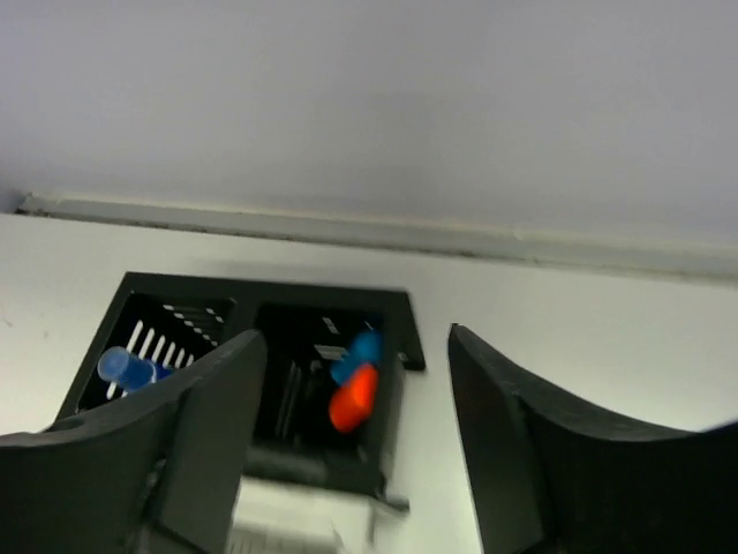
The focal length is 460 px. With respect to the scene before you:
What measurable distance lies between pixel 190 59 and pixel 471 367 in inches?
13.05

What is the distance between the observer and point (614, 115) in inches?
11.79

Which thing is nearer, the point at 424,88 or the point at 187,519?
the point at 187,519

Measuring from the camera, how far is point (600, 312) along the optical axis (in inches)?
14.17

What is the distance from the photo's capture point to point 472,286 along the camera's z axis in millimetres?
393

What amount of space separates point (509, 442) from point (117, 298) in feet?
0.898

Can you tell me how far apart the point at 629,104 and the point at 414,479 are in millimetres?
289

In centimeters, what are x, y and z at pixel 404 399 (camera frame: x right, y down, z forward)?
(2.5, 9.2, 35.2)

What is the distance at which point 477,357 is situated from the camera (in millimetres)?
113

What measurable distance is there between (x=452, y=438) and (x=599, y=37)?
10.78 inches

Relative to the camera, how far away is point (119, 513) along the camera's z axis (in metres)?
0.065

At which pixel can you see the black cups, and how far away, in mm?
(288, 291), 267 mm

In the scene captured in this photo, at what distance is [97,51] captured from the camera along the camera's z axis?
35.2 centimetres

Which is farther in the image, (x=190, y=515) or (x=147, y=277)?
(x=147, y=277)

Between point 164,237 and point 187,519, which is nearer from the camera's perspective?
point 187,519

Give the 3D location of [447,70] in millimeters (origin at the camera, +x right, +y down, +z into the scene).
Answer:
(51, -138, 299)

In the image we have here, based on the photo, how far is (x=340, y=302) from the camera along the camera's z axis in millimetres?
257

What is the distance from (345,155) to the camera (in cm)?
39.3
